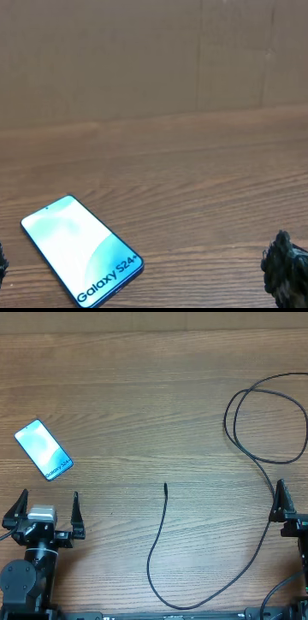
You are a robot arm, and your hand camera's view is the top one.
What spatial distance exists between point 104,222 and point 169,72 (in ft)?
1.170

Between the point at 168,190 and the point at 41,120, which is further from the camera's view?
the point at 41,120

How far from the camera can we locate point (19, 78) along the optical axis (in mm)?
545

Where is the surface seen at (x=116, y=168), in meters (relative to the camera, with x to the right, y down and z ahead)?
(-0.062, 0.023, 0.447)

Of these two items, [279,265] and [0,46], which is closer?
[279,265]

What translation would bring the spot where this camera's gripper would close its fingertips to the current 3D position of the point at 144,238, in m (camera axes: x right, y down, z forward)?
(-0.006, 0.063, 0.223)

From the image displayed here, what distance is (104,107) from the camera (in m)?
0.595

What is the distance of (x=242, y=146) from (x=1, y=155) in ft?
1.430

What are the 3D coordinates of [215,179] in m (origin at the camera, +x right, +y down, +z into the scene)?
(0.088, 0.037, 0.408)

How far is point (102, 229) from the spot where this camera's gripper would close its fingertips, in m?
0.238

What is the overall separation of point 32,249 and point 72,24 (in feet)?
1.321

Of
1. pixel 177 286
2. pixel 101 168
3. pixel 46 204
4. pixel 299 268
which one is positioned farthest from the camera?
pixel 101 168

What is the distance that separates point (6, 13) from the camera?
48.6 centimetres

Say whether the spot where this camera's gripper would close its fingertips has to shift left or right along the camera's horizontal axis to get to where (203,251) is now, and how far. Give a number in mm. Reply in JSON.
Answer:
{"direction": "right", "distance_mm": 59}

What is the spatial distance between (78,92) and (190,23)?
26.1 cm

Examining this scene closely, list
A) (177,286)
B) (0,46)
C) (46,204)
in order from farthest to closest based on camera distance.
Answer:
(0,46), (46,204), (177,286)

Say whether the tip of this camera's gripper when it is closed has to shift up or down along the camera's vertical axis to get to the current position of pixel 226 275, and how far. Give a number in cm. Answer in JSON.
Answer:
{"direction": "down", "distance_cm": 8.5}

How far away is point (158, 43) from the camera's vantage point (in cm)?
54.3

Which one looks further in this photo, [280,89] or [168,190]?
[280,89]

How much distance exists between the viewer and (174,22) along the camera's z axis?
0.529m

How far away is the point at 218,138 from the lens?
0.515 meters

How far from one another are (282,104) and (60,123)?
49.9 cm

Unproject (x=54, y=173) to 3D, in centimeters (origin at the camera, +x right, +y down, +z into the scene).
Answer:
(-16.2, 3.1, 44.3)

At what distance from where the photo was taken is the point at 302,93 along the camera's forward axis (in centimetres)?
63.6

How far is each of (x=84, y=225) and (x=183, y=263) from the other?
12.3cm

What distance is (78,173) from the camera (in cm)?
44.0

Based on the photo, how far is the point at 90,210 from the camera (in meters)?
0.362
